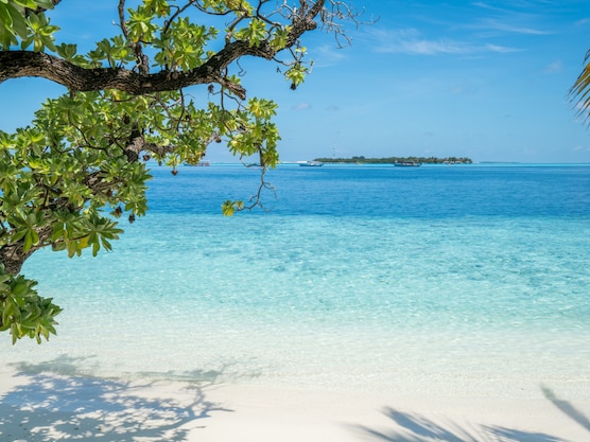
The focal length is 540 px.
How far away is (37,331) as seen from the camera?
190 centimetres

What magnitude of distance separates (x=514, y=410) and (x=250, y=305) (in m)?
4.55

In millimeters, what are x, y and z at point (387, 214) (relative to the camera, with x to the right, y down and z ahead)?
(4254, -291, 24773)

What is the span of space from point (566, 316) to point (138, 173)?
23.2ft

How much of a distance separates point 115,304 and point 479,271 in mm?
6950

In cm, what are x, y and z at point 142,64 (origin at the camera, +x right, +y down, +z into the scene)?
(-74, -77, 267)

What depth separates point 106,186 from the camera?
2525 millimetres

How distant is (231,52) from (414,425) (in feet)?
10.2

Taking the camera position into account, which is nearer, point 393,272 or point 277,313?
point 277,313

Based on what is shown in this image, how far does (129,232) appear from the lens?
17367 mm

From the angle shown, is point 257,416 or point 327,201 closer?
point 257,416

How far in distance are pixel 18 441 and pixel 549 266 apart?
10.7m

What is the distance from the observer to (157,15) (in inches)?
109

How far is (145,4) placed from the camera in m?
2.76

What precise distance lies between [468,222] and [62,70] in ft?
67.1

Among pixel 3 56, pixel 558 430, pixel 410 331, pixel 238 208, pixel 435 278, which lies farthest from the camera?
pixel 435 278

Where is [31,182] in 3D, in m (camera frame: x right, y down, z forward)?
(-1.11, -0.16, 2.31)

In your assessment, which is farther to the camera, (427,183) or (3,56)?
(427,183)

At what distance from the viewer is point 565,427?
4.08 metres

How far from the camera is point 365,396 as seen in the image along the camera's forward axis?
4.78 m

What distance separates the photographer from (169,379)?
206 inches

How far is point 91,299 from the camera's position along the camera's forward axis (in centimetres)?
869

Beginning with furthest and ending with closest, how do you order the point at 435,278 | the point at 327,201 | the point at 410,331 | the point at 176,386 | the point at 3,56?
1. the point at 327,201
2. the point at 435,278
3. the point at 410,331
4. the point at 176,386
5. the point at 3,56
